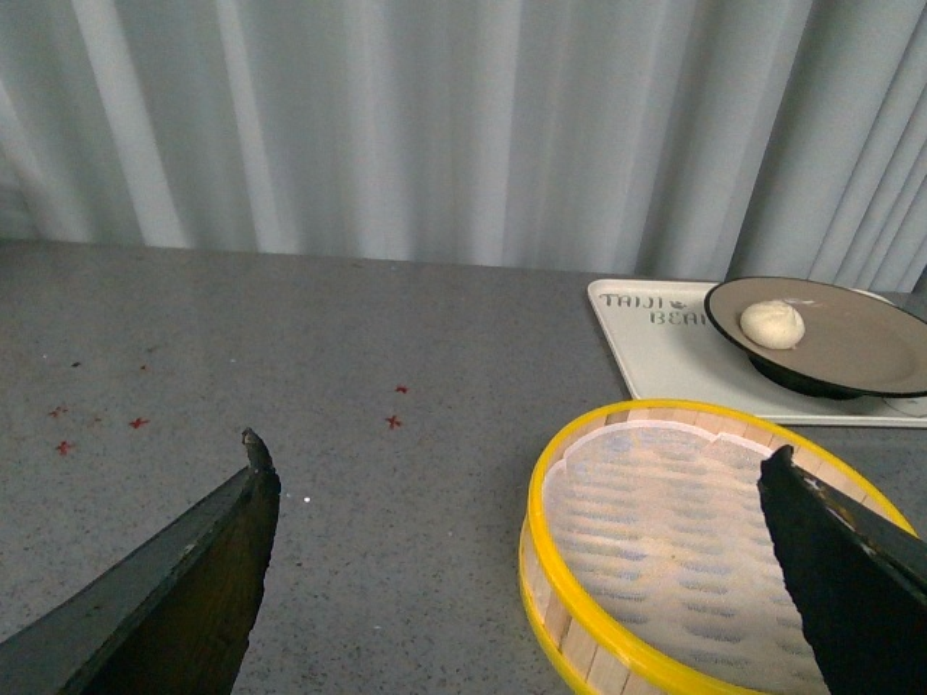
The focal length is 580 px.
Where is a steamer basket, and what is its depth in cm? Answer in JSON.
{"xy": [597, 650], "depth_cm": 26.9}
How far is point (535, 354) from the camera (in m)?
0.598
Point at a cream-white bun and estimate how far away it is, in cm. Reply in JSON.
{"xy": [771, 325], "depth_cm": 57.5}
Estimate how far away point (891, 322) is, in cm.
59.8
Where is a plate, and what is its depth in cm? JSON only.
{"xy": [863, 346], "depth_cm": 59.3}
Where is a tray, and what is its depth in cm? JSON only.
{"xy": [671, 354], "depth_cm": 60.7}
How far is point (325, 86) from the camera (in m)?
0.671
